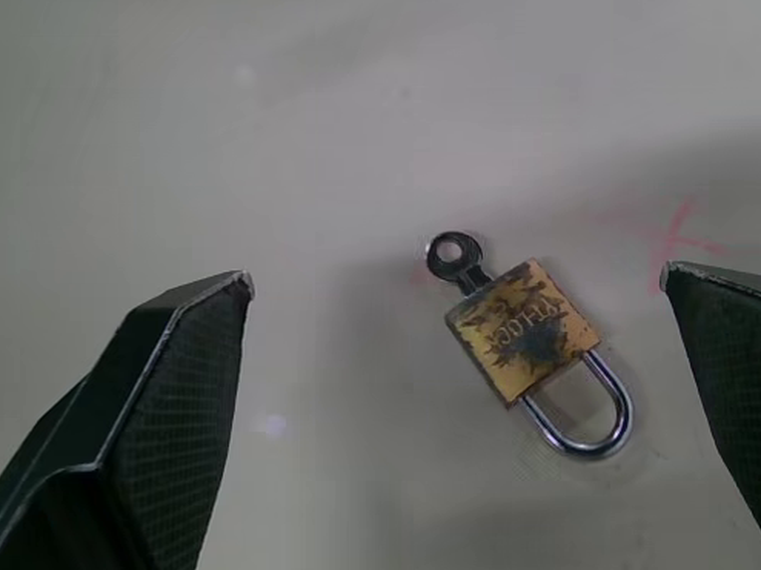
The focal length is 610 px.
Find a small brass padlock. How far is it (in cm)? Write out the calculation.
Pixel: (517, 328)
Opposite edges: (444, 232), (614, 450)
Apparent span = sqrt((614 - 444)^2 + (450 - 232)^2) = 276 px
Physical span ≈ 5.8 cm
Distance from the camera = focal length * physical span / apparent span = 610 * 5.8 / 276 = 12.8 cm
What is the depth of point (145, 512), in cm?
6.2
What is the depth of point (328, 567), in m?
0.114
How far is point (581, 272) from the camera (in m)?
0.134
